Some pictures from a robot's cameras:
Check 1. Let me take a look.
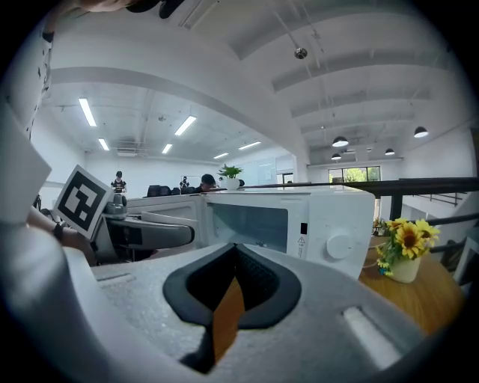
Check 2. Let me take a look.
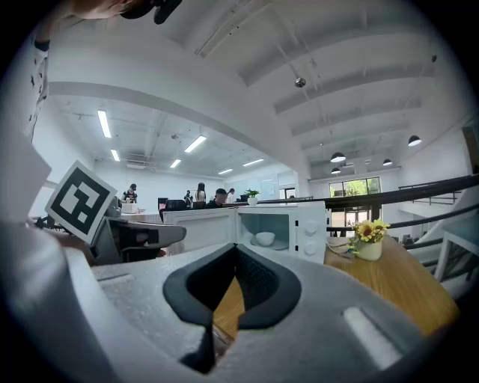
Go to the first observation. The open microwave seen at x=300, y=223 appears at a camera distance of 0.20 m.
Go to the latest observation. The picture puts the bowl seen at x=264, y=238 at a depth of 0.54 m.
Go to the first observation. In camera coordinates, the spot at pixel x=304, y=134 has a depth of 4.02 m.
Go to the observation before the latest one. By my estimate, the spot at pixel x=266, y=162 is 4.94 m from the camera.
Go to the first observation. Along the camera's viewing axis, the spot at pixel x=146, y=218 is 0.12 m out.
